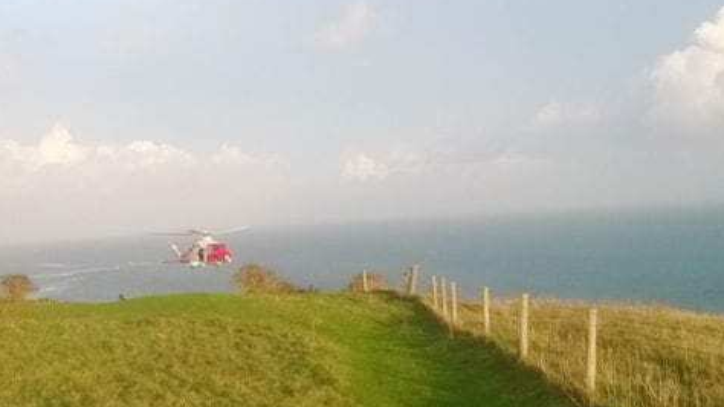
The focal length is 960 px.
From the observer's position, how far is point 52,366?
81.8ft

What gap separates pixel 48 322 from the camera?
36.2 m

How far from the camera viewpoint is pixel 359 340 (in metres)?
31.5

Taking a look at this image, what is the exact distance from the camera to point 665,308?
48811mm

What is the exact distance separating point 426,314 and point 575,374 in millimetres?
16686

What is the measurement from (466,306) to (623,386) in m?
23.5

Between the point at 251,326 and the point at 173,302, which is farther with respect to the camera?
the point at 173,302

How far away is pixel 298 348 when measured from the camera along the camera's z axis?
27.8 meters

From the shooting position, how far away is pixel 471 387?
856 inches

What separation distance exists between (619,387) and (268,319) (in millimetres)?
19610

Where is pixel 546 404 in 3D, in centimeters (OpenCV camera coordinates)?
(350, 387, 1860)

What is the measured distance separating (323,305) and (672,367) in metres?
20.3

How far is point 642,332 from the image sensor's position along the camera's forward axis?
34.5 m

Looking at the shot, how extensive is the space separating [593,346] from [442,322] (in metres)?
15.9

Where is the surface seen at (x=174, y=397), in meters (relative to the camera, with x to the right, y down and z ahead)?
(-4.09, 4.23, 20.35)

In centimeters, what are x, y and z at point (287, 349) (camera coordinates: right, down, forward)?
(-217, 428, 2766)

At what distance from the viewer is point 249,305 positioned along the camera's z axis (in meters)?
42.3

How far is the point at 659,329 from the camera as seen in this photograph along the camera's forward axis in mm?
36559

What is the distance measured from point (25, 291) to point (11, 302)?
13.6 m
